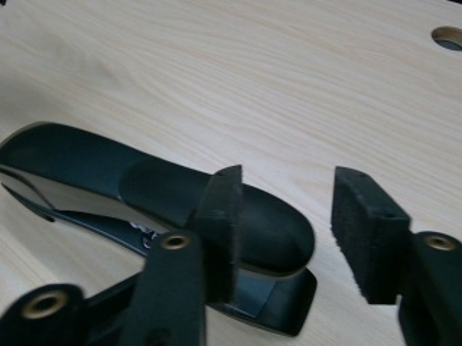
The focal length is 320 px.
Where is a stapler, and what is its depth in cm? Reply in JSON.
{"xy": [88, 182], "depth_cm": 16.3}
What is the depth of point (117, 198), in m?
0.155
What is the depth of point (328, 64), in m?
0.336
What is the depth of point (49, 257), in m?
0.218
